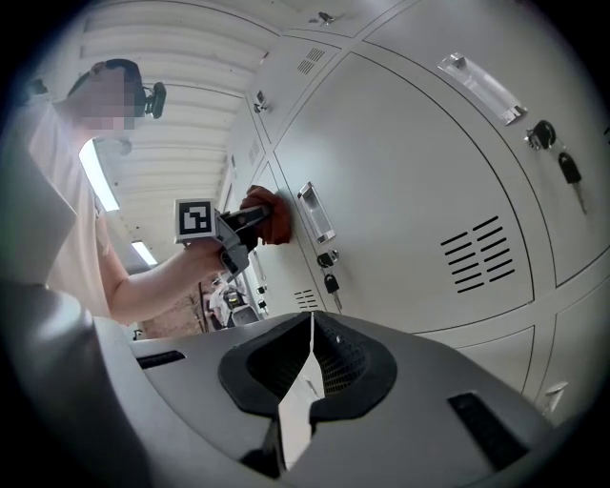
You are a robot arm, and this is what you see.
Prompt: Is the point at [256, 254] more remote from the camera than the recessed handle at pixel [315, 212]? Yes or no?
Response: Yes.

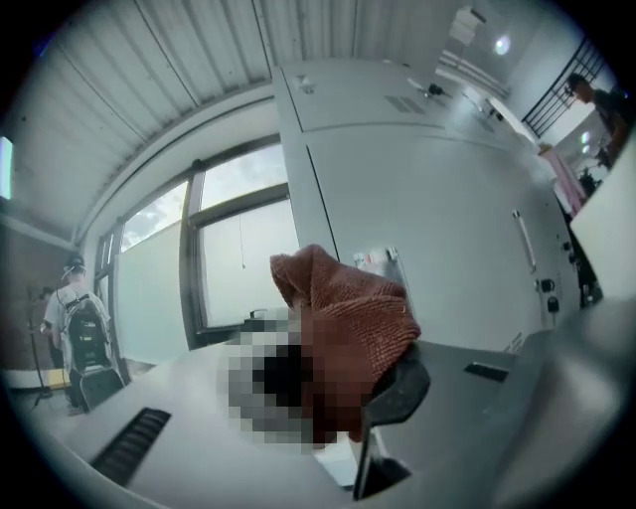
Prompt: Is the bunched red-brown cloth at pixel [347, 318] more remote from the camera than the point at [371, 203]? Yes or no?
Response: No.

